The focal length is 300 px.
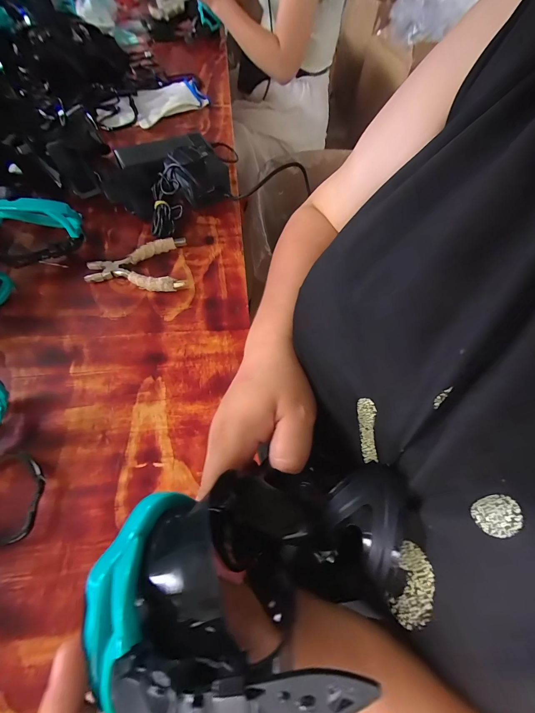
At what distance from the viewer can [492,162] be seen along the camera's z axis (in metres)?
0.144

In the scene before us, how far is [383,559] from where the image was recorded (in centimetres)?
13.6

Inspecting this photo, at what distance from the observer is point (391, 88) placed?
165.4cm

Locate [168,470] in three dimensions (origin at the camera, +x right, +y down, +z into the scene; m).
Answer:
(-0.091, 0.105, 0.274)

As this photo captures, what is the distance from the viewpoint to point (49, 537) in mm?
246

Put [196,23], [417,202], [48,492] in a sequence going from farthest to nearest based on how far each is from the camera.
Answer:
[196,23] > [48,492] > [417,202]

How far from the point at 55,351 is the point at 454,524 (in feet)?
1.271

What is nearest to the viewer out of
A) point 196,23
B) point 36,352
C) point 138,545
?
point 138,545

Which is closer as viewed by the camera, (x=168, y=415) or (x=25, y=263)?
(x=168, y=415)

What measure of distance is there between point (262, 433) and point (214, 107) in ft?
2.462

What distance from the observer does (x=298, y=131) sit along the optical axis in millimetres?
971

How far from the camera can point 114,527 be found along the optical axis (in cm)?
25.1

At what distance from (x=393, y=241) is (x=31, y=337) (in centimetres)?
38.6

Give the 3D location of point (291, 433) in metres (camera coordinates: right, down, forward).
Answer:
(0.015, 0.047, 0.182)

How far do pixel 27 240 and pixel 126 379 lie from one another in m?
0.305

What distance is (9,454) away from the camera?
27.4 cm

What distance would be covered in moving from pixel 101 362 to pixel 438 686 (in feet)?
1.164

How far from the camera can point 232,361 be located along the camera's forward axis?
1.094 feet

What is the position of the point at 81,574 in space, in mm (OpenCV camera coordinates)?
(-147, 172, 234)

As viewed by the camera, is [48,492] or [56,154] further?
[56,154]

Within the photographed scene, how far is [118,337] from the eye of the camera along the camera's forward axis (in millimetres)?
346

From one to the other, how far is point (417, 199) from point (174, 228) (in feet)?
1.107

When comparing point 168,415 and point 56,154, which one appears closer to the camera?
point 168,415
